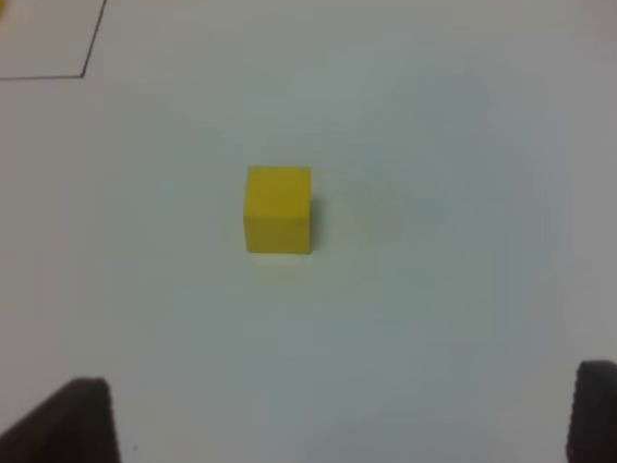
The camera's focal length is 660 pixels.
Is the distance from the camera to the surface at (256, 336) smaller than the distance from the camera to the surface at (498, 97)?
Yes
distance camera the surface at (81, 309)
38.9 cm
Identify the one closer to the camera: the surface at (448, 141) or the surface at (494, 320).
The surface at (494, 320)
